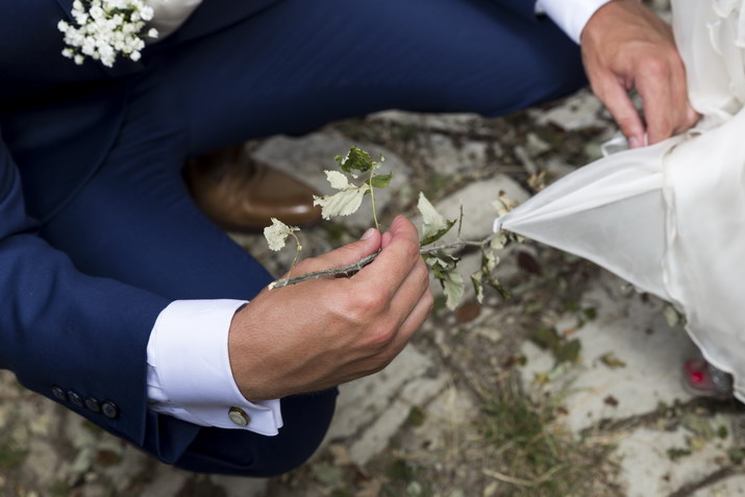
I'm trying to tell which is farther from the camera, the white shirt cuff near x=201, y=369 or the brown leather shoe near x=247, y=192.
brown leather shoe

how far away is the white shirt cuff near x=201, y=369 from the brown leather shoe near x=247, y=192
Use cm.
41.5

